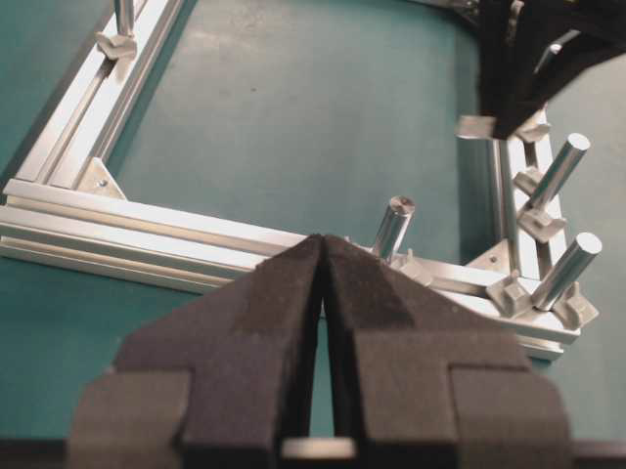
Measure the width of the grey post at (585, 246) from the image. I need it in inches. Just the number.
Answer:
0.4
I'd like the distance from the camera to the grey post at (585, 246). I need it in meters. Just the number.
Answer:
0.278
